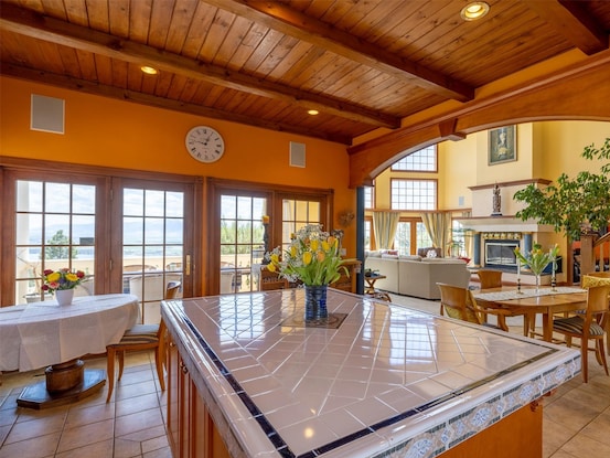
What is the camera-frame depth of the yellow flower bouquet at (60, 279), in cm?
257.8
